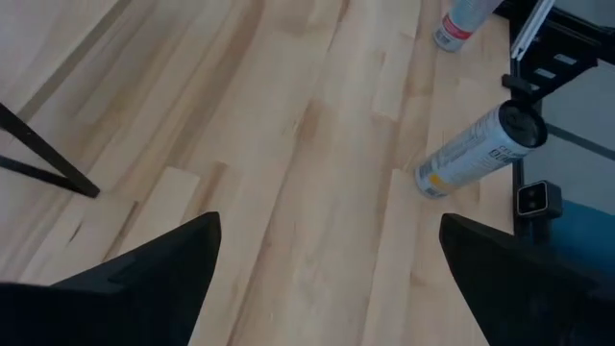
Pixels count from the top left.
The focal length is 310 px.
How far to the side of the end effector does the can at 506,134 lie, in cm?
About 17.7 cm right, I think.

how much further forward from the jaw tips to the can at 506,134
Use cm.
About 19.4 cm along the axis.

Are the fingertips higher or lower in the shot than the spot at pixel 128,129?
In the shot, the fingertips appear lower than the spot at pixel 128,129.

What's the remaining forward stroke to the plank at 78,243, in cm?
It's 17.3 cm.

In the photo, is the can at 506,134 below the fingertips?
No.

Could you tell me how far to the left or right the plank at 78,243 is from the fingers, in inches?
9.7 in left, roughly.

